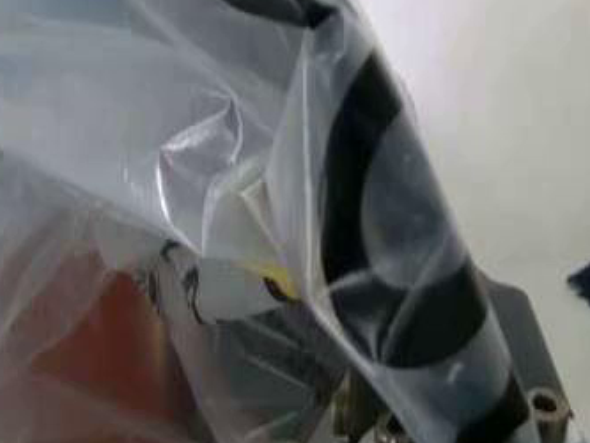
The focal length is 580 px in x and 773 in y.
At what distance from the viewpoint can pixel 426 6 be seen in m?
0.414

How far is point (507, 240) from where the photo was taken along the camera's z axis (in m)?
0.460

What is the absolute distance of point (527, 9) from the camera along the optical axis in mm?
389

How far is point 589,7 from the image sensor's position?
1.223ft

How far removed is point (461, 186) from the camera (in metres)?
0.458

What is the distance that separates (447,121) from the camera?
0.441m

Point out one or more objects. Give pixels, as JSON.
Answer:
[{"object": "bag", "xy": [108, 199]}]

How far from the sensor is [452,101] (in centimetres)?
43.4

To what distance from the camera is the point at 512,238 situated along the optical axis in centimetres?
45.8
